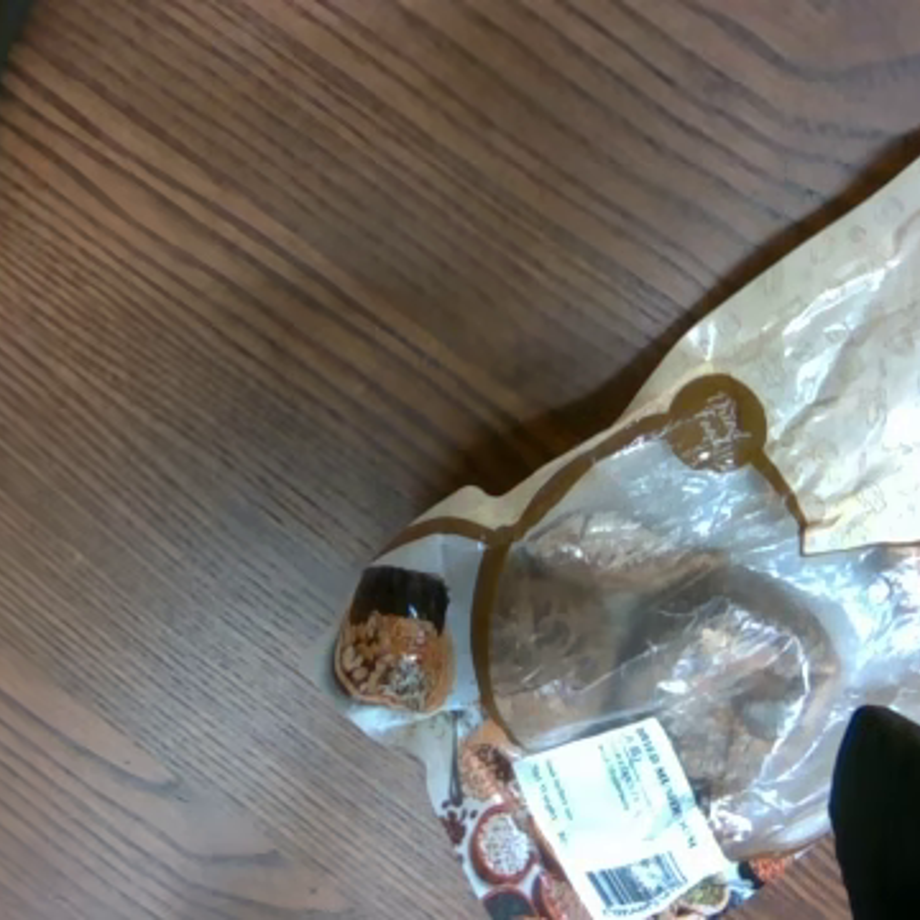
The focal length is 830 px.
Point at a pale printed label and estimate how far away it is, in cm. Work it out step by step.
Position in the image: (622, 826)
Opposite edges: (556, 852), (689, 787)
Span in pixels = √((689 − 556)² + (852 − 787)²) = 148 px
Real span ≈ 3.8 cm
Distance from the camera = focal length × real span / span in pixels = 830 × 3.8 / 148 = 21.3 cm
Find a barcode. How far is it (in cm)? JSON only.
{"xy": [635, 877], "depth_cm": 20.9}
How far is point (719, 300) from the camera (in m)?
0.203
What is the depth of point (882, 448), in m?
0.179
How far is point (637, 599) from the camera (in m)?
0.199
